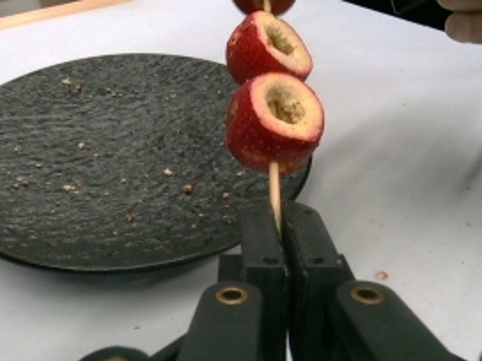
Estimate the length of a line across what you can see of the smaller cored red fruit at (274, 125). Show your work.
Actual size ≈ 2.5 cm
Edge pixels: (274, 73), (274, 160)
Apparent size = 160 - 73 = 87 px
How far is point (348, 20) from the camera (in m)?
0.449
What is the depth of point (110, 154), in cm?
22.9
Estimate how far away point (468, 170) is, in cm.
25.7
